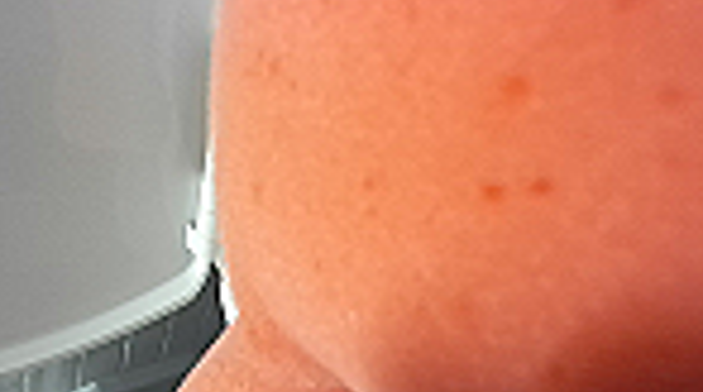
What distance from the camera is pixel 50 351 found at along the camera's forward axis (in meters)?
0.27

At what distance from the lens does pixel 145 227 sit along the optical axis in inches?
11.22

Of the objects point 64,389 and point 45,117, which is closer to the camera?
point 45,117

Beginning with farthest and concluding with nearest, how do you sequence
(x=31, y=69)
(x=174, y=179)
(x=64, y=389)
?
(x=64, y=389), (x=174, y=179), (x=31, y=69)

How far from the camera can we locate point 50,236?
253mm

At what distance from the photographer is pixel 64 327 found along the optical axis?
0.28 m

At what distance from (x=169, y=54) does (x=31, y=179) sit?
10.9cm

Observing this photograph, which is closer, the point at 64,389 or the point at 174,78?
the point at 174,78

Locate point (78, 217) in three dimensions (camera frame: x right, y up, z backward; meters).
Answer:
(-0.174, -0.014, -0.258)

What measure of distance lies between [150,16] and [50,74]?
63 mm

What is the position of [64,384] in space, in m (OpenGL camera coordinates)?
(-0.511, -0.337, -0.707)

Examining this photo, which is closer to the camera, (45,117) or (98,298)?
(45,117)

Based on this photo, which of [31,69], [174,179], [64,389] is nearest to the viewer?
[31,69]

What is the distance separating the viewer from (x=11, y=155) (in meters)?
0.23

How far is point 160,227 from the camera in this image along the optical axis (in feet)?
0.95

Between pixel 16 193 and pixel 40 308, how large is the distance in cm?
8.3

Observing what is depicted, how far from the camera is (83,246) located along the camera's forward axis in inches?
10.52

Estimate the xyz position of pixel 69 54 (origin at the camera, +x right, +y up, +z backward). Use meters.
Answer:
(-0.154, 0.077, -0.223)

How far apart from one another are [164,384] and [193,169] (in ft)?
2.51

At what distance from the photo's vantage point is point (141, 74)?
246 millimetres

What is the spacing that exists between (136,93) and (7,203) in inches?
3.84

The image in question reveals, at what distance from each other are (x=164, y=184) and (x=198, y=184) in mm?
22

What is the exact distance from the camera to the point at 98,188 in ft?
0.85
